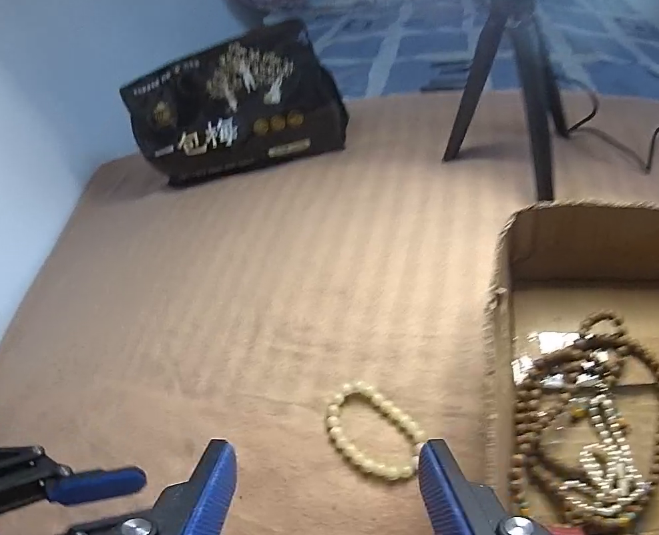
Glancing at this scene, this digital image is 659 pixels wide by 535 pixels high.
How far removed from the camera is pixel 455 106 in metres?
0.43

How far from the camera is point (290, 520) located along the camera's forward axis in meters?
0.20

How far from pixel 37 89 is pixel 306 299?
0.60 meters

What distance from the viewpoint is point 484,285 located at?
0.27 metres

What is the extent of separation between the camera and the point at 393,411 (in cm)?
22.8

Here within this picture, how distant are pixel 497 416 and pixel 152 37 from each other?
922 mm

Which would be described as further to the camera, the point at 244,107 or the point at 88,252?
the point at 88,252

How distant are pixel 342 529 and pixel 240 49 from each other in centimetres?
41.9

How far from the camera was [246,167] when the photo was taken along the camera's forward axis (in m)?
0.46

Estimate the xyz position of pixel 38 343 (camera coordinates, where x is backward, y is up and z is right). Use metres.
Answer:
(-0.407, -0.077, -0.358)

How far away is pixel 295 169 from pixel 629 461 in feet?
1.30

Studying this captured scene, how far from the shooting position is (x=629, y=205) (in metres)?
0.19

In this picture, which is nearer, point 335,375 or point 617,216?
point 617,216

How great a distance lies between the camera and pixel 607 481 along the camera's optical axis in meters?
0.15

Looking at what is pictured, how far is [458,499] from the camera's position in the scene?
7.8 centimetres

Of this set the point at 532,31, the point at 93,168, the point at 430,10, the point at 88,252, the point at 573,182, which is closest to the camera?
the point at 532,31

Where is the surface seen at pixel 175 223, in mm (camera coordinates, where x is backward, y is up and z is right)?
(-448, 55, -175)
